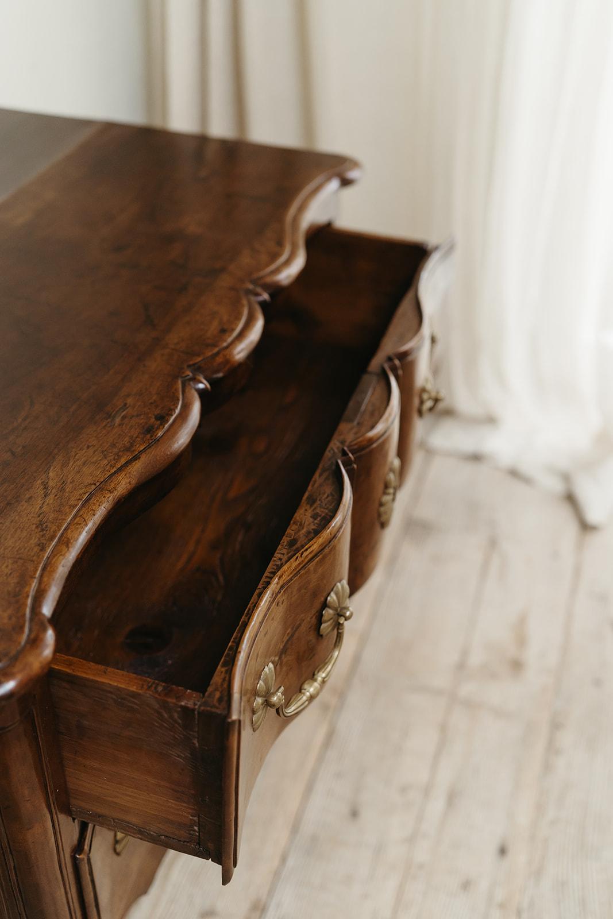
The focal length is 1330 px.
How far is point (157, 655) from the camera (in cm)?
101.3
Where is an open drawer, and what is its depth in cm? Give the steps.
Pixel: (243, 559)
Edge pixels: (119, 830), (394, 242)
Size in pixels = √((394 − 119)² + (830 − 242)²) = 649 px
True size ≈ 50.1 cm
Depth = focal length × true size ÷ size in pixels = 1330 × 50.1 ÷ 649 = 102.7 cm
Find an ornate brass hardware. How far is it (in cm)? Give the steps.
Pixel: (320, 675)
Edge pixels: (255, 730), (347, 585)
Size in pixels = √((347 − 255)² + (730 − 585)²) = 172 px
True size ≈ 12.0 cm
Depth = focal length × true size ÷ size in pixels = 1330 × 12.0 ÷ 172 = 92.8 cm
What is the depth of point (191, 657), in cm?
101.5
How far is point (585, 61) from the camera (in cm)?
157.8
